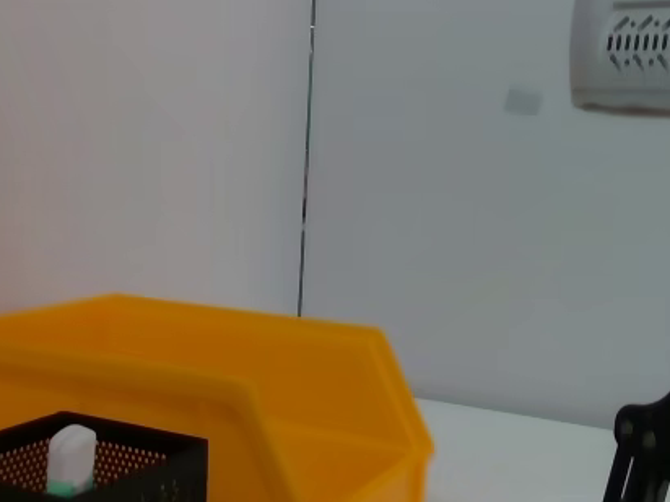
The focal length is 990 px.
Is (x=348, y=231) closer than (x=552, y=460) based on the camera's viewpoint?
No

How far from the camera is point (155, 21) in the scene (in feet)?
2.281

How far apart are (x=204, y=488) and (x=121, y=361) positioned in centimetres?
9.7

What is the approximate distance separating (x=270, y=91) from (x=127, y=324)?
0.309m

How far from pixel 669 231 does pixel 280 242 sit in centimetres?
32.9

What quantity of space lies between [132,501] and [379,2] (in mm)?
615

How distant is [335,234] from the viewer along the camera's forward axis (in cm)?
89.4

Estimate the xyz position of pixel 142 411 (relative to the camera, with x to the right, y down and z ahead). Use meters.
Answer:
(-0.083, 0.070, 0.440)

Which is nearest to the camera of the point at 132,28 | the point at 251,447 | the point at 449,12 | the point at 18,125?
the point at 251,447

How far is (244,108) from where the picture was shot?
2.636 ft

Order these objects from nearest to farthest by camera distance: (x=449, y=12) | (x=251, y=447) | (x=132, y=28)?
(x=251, y=447) → (x=132, y=28) → (x=449, y=12)

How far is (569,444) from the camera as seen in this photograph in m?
0.742

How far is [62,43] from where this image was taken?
0.620 m

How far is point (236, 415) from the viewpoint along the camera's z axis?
41.4cm

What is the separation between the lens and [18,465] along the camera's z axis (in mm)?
380

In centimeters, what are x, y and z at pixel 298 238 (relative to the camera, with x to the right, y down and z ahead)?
(-3.3, -1.2, 90.1)

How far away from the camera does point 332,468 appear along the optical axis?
0.532 meters

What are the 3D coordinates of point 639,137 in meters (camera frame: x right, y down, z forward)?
(0.243, -0.091, 0.776)

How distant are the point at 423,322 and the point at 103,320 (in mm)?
346

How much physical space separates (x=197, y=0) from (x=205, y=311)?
27.5 cm

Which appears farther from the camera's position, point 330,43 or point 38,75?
point 330,43

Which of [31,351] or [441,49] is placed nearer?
[31,351]

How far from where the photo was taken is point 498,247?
2.726 ft
